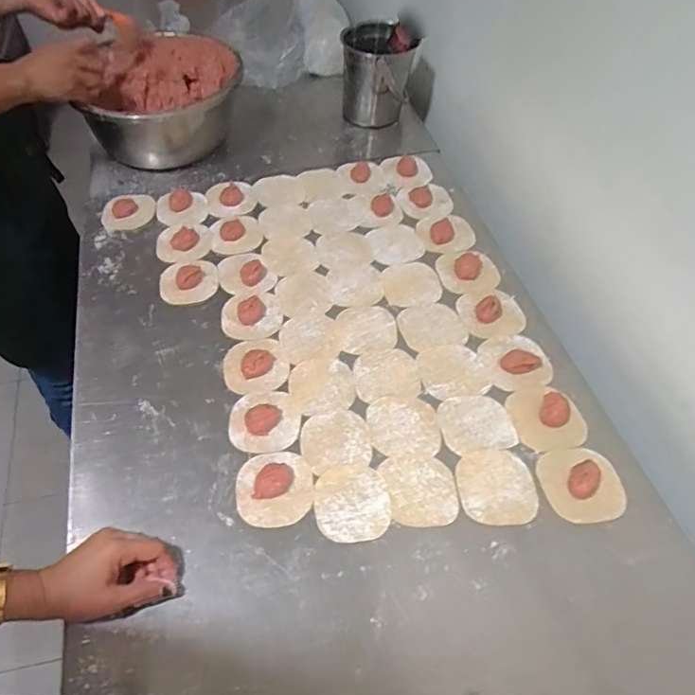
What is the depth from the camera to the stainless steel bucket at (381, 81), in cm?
94.1
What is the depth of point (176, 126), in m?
0.83
